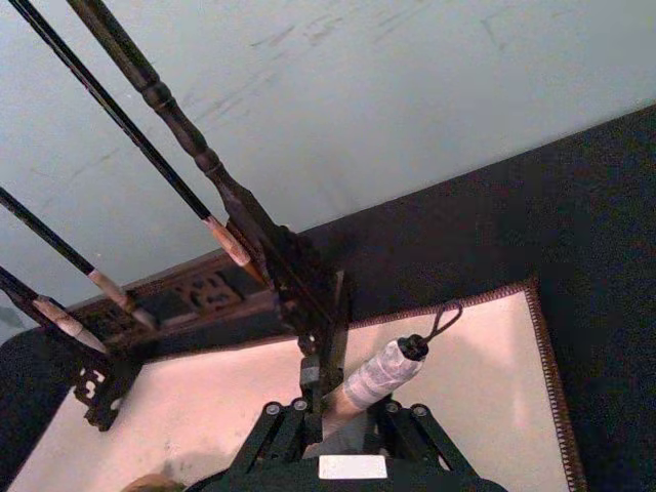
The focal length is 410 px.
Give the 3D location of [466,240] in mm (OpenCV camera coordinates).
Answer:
(107, -5, 305)

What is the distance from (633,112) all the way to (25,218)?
1.438 feet

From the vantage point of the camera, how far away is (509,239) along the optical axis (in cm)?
28.4

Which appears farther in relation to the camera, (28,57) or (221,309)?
(28,57)

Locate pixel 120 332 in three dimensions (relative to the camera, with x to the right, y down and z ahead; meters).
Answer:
(-0.182, 0.077, 0.356)

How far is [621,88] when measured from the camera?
0.300m

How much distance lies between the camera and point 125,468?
1.072 feet

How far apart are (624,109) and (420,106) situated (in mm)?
155

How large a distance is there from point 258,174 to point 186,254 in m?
0.178

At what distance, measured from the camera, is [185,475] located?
0.943 feet

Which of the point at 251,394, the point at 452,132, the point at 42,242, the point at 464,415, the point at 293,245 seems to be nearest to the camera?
the point at 464,415

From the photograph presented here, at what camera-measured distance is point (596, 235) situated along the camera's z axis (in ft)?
0.814

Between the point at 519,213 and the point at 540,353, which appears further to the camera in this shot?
the point at 519,213

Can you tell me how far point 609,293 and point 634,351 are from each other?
0.036 metres

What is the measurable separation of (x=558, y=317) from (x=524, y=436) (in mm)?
71

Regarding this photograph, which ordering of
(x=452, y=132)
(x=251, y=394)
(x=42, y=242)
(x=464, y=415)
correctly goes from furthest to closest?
(x=42, y=242), (x=452, y=132), (x=251, y=394), (x=464, y=415)

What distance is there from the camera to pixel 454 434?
8.18 inches

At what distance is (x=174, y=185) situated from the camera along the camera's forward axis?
0.707 ft

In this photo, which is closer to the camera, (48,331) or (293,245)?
(293,245)

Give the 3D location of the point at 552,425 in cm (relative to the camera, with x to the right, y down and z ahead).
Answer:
(10.6, 8.4, 18.6)

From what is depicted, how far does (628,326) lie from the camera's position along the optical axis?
202mm

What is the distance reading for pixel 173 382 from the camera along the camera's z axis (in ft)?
1.230

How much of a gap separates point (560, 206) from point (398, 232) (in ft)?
0.418
